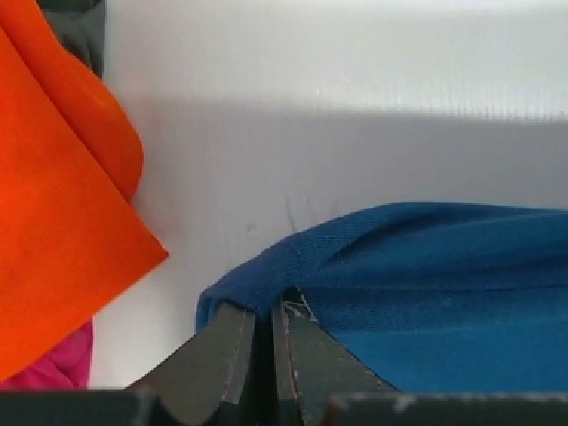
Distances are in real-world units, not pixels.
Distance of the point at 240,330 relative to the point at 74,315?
~0.162 m
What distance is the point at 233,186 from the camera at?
~0.271 m
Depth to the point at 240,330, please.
~0.104 m
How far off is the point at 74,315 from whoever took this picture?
~0.243 m
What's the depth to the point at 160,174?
~0.269 m
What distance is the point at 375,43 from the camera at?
~0.258 m
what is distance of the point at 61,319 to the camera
~0.239 m
